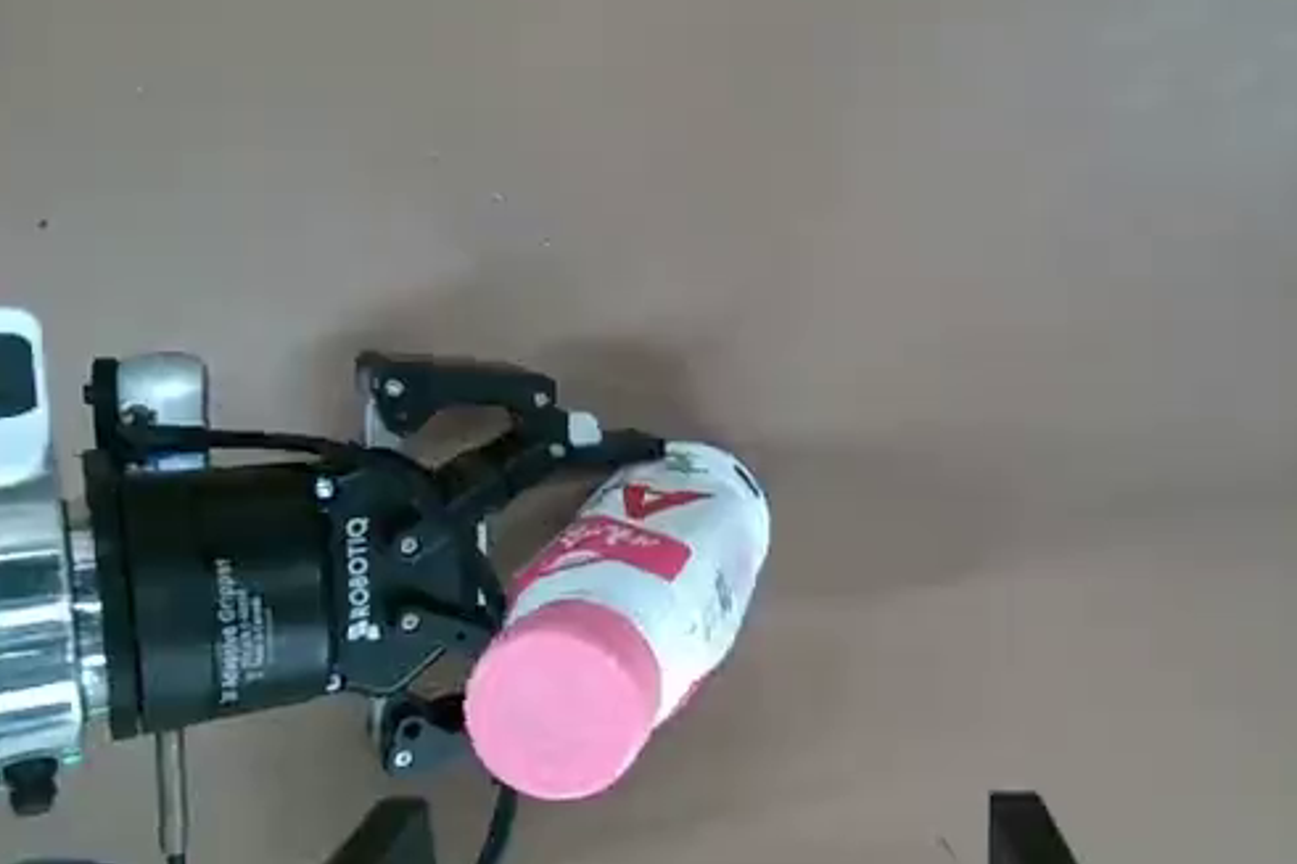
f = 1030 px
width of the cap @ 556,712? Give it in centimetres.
4.0 centimetres

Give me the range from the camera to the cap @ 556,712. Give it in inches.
8.1 inches

